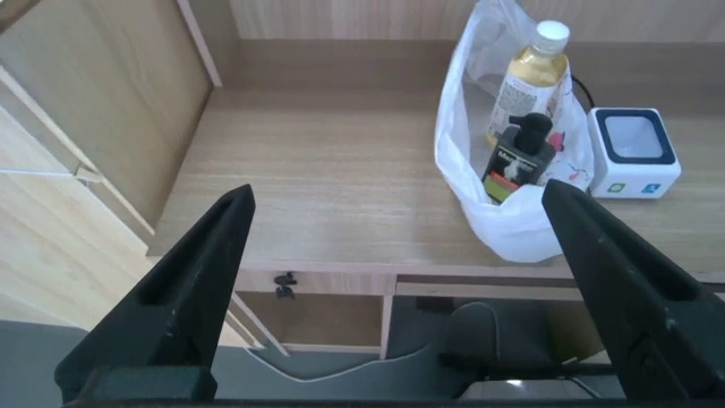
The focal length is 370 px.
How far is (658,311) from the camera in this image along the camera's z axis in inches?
3.08

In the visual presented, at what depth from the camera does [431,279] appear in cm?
52.2

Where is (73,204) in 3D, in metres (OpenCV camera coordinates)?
(-0.339, -0.012, 0.453)

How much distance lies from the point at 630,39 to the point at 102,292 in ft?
3.597

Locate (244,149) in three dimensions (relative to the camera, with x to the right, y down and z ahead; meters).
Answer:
(-0.167, -0.096, 0.559)

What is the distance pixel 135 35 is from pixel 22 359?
1162mm

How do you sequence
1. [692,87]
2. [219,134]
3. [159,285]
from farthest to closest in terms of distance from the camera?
[692,87] > [219,134] > [159,285]

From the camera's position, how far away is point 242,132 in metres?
0.579

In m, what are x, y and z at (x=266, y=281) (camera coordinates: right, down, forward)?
(-0.126, 0.094, 0.527)

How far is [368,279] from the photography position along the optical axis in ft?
1.714

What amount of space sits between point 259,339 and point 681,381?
41.36 inches

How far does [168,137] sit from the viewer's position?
54.1cm

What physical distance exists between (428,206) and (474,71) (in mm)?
259

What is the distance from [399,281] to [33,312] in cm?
95.3

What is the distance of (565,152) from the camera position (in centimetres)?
50.1

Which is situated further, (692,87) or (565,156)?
(692,87)

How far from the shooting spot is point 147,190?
50.8 centimetres

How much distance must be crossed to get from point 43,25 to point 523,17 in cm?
54.5

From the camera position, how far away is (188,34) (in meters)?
0.567

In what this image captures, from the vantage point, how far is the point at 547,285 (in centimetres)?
52.5

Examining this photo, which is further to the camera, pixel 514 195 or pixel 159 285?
pixel 514 195

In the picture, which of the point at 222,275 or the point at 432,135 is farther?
the point at 432,135

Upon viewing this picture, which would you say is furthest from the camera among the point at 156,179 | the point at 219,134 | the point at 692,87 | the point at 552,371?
the point at 552,371
